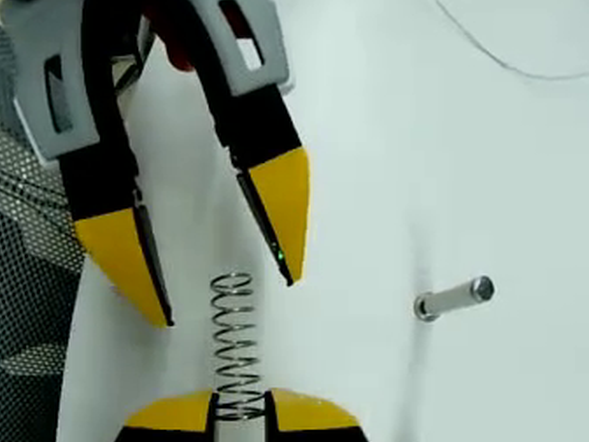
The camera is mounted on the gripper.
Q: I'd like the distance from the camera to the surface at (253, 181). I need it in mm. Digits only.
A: 114
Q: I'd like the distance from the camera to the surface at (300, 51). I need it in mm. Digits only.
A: 254
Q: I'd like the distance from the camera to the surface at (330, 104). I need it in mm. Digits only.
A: 239
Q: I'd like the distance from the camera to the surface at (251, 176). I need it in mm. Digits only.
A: 114
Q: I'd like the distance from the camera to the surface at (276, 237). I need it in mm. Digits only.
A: 122
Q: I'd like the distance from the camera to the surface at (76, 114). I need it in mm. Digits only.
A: 94
